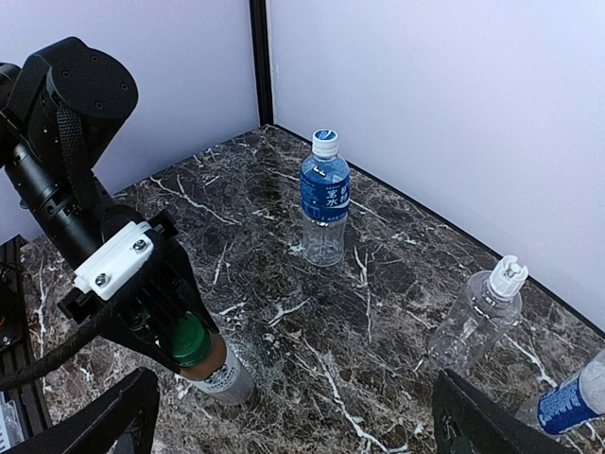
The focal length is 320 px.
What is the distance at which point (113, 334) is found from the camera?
0.578 ft

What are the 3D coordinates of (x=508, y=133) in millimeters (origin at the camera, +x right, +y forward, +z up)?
(328, 406, 144)

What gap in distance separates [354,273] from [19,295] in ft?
1.979

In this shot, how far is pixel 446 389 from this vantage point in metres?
0.083

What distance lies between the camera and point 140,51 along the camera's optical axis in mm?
566

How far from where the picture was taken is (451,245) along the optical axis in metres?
0.514

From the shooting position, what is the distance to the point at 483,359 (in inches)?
14.30

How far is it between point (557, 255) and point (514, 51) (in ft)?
1.082

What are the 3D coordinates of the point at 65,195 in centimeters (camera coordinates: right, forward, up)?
(-14.8, 17.3, 2.1)

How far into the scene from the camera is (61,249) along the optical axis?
0.178 metres

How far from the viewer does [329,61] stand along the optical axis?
0.620 meters

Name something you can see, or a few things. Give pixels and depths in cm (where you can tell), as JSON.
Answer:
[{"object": "blue-labelled bottle", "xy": [323, 199], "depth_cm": 39.9}, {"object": "plain clear bottle", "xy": [477, 317]}]

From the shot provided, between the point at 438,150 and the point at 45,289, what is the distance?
0.749 m

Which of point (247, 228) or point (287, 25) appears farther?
point (287, 25)

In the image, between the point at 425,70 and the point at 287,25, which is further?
the point at 287,25

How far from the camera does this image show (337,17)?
541 millimetres

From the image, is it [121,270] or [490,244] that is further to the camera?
[490,244]

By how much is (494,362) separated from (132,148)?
811 millimetres
